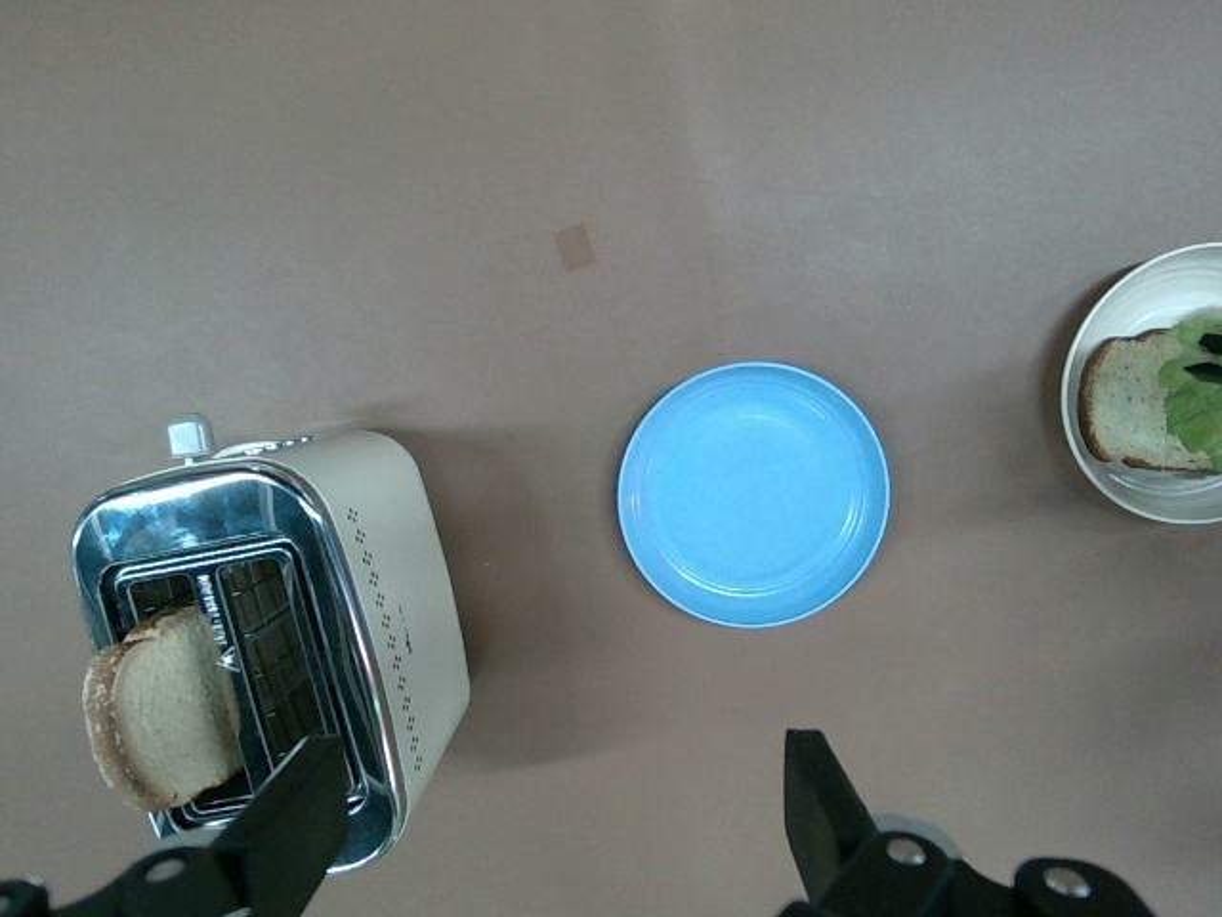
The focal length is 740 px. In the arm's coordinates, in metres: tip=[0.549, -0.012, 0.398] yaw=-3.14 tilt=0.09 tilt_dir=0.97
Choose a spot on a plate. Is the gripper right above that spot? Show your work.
Plate: pixel (753, 472)
Where the gripper would land: (630, 465)
Offset right in the image ~ 0.092 m
Offset up in the image ~ -0.008 m
Image right, in the arm's axes = (cos(yaw), sin(yaw)) = (cos(-3.14), sin(-3.14)) = (-1.000, -0.002)
Image up, in the arm's axes = (-sin(yaw), cos(yaw)) = (0.002, -1.000)
Move = offset right * image right + offset up * image up = 0.092 * (-1.000, -0.002) + (-0.008) * (0.002, -1.000) = (-0.092, 0.008) m
Target = tip + move = (0.549, -0.012) + (-0.092, 0.008) = (0.457, -0.004) m
Distance to move = sqrt((-0.092)**2 + 0.008**2) = 0.092 m
Lined up (within 0.02 m)? 0.092 >= 0.02, so no
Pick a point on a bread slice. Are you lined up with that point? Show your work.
Bread slice: pixel (159, 698)
Where the gripper would land: (630, 465)
Offset right in the image ~ -0.243 m
Offset up in the image ~ -0.092 m
Image right, in the arm's axes = (cos(yaw), sin(yaw)) = (cos(-3.14), sin(-3.14)) = (-1.000, -0.002)
Image up, in the arm's axes = (-sin(yaw), cos(yaw)) = (0.002, -1.000)
Move = offset right * image right + offset up * image up = -0.243 * (-1.000, -0.002) + (-0.092) * (0.002, -1.000) = (0.243, 0.092) m
Target = tip + move = (0.549, -0.012) + (0.243, 0.092) = (0.792, 0.080) m
Distance to move = sqrt(0.243**2 + 0.092**2) = 0.260 m
Lined up (within 0.02 m)? 0.260 >= 0.02, so no
